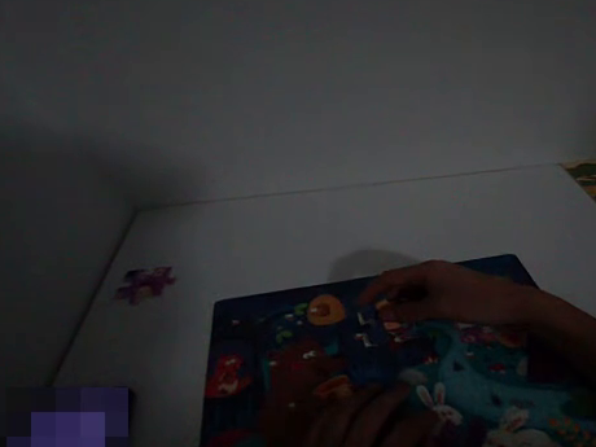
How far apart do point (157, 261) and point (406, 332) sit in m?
0.30

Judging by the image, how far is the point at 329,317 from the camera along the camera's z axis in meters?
0.38

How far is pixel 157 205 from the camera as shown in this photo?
0.57m

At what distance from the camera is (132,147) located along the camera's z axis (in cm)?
56.1

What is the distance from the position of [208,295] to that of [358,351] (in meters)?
0.17

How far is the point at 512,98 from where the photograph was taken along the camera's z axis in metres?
0.50

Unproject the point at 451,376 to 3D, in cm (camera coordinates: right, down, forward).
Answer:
(12.3, 16.5, 30.8)

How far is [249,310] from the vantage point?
1.343 ft

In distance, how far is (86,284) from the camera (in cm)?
49.9

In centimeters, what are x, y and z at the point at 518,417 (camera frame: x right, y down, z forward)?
(16.1, 19.1, 27.1)

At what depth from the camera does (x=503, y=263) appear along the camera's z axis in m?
0.38

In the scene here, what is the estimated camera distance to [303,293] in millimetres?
415

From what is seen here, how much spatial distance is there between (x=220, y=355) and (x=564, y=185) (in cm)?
47.0

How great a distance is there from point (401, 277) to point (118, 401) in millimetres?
259

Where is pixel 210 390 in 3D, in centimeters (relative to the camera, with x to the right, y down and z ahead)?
(-6.7, 18.3, 35.5)

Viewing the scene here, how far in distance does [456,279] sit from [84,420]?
0.32 metres

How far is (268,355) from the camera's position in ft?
1.20

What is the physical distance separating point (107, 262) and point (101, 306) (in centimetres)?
8.1
